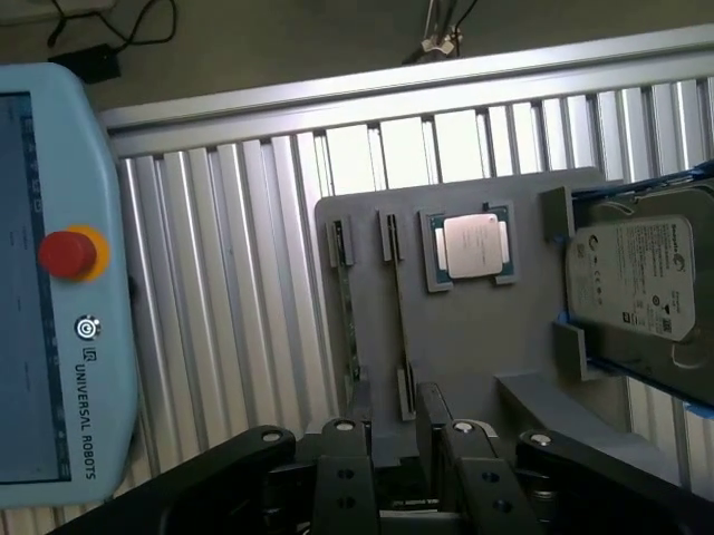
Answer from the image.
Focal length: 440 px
Seen from the camera, the teach pendant at 56,280 lies at a depth of 29 centimeters.
From where the picture was taken, the slatted table at 224,280 is about 33 centimeters away.
In camera coordinates, the spot at pixel 561,183 has a depth of 31 centimeters.
